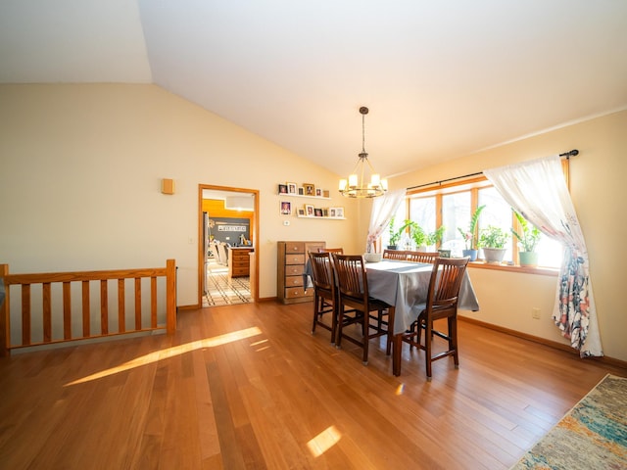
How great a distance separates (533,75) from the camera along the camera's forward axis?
2193 mm

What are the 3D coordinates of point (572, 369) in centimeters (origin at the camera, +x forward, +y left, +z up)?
(223, -226, -117)

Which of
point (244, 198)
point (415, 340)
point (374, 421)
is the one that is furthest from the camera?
point (244, 198)

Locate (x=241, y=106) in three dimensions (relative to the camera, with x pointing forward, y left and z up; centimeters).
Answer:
(374, 105, 188)

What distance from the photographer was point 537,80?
2229 millimetres

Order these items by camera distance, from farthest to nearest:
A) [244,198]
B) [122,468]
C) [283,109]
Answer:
[244,198]
[283,109]
[122,468]

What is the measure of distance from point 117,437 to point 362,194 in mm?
2812

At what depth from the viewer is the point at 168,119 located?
386 centimetres

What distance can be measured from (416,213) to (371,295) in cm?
272

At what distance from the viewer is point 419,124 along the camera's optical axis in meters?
3.17

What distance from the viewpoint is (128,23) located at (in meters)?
2.61

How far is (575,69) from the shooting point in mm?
2059

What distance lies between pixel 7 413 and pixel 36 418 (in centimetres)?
23

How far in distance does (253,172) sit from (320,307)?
2.56 meters

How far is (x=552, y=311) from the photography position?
2711mm

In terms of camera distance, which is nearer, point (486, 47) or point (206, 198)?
point (486, 47)

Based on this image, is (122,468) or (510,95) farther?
(510,95)

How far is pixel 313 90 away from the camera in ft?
9.96

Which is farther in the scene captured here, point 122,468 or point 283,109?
point 283,109

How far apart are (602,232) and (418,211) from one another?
2.29m

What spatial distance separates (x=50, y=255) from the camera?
10.8 ft

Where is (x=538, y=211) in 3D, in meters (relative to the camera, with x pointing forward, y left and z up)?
(2.77, -2.43, 0.26)

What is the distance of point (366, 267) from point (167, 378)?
1.95 metres
